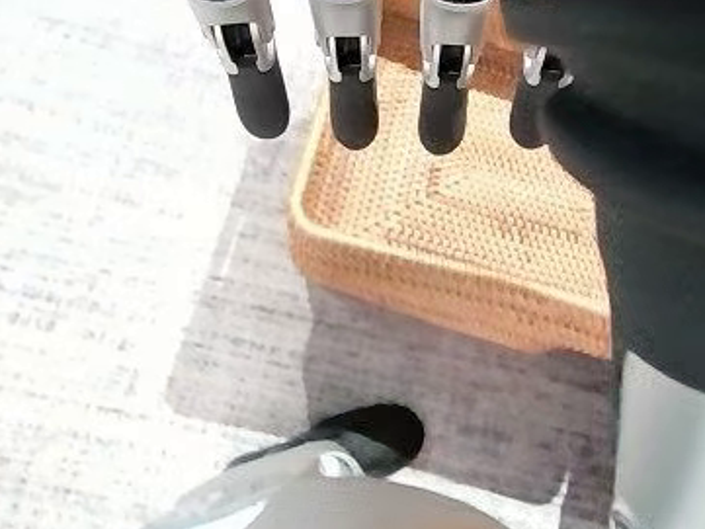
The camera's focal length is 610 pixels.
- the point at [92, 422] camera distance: 0.562 m
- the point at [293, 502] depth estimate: 0.276 m
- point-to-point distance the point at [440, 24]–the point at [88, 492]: 0.536 m
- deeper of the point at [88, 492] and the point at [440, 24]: The point at [88, 492]
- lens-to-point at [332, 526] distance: 0.221 m
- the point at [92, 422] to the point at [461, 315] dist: 0.344 m
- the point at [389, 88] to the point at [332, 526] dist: 0.424 m
